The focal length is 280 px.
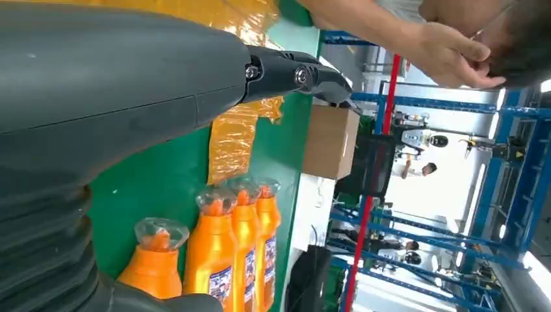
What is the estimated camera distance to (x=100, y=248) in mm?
309

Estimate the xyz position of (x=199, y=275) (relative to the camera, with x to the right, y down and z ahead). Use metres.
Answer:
(-0.119, 0.176, 0.411)

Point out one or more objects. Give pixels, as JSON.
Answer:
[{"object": "sheet", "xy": [234, 143]}, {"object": "bottles", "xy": [215, 260]}]

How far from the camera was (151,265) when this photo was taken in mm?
333

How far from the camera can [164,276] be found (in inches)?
13.38

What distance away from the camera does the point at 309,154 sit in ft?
2.786

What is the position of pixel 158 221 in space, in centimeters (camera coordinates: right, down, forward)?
(-15.7, 8.3, 35.6)

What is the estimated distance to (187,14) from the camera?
1.205 ft

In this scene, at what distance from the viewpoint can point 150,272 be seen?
0.332m

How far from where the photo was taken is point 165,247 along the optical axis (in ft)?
1.120

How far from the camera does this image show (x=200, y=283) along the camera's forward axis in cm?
41.1
